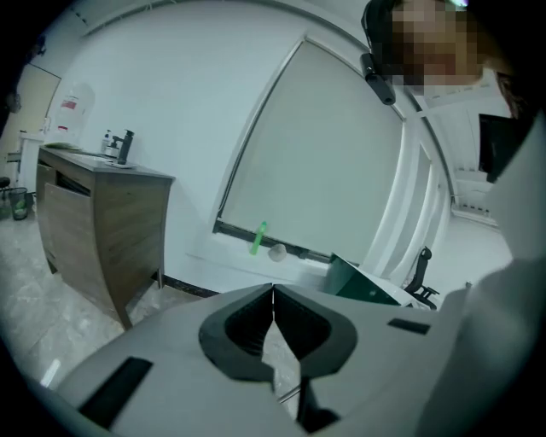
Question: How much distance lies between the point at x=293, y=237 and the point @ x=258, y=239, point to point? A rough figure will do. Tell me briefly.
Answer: Just about 31 cm.

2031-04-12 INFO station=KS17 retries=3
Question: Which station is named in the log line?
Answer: KS17

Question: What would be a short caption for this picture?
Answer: Gripper's view of a room with a washstand

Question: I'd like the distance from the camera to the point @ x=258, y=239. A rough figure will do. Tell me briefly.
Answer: Looks like 85 cm.

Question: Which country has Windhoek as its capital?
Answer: Namibia

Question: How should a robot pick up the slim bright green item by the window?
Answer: Close the jaws gently around its middle and lift it slowly, keeping clear of the window.

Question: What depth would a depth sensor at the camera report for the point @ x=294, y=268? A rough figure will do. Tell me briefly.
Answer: It's 92 cm away.

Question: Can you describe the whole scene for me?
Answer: A wide, round-edged view shows a pale room with a dark gripper over a light surface in front. On the left is a wooden cabinet with a dark faucet on top, and a large covered window fills the middle of the wall. A person wearing a headset is partly in view at the upper right.

